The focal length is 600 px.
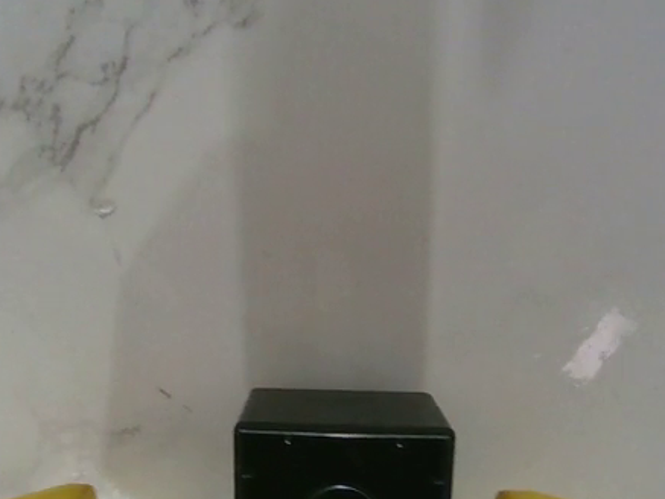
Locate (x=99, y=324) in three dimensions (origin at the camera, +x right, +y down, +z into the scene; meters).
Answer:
(-0.043, 0.014, 0.107)

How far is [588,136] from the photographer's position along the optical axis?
10.8cm

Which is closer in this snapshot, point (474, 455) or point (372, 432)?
point (372, 432)

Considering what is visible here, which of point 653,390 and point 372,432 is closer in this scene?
point 372,432

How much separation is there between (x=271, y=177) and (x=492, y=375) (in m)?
0.053

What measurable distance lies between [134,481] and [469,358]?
67mm

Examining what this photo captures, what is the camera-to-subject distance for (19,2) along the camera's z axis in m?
0.104

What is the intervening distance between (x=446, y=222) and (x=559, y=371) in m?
0.034

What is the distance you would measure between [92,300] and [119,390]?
17mm

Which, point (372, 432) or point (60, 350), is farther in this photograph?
point (60, 350)

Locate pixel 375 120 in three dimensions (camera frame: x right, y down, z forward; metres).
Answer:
(0.007, -0.022, 0.106)

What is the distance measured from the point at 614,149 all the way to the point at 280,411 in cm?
7.3

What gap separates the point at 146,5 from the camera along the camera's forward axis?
0.344 ft

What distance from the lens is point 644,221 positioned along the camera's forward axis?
10.8 cm

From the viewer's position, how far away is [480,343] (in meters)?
0.108

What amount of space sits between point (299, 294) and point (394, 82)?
0.132 ft

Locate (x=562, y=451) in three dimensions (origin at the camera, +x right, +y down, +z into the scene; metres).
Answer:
(0.042, 0.037, 0.109)

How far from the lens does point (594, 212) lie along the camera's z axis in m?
0.108

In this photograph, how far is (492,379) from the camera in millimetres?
109

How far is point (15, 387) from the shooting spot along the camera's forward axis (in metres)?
0.107

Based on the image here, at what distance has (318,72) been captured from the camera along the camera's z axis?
0.106 metres
